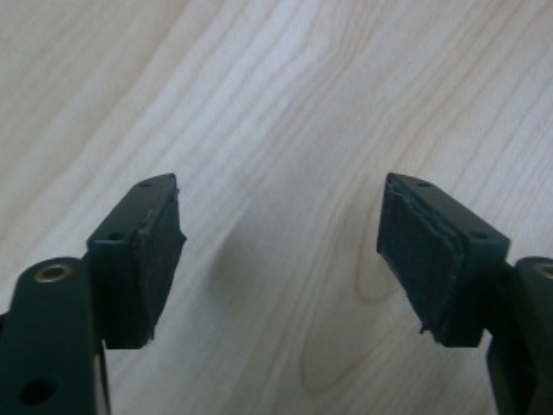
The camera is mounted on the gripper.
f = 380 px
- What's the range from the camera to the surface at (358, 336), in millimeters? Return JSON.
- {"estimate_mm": 111}
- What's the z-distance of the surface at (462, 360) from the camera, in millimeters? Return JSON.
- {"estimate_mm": 107}
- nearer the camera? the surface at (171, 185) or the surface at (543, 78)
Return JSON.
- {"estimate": "surface at (171, 185)"}
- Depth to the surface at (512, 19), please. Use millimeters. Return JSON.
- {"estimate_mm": 134}
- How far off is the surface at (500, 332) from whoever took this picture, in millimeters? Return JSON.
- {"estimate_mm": 71}
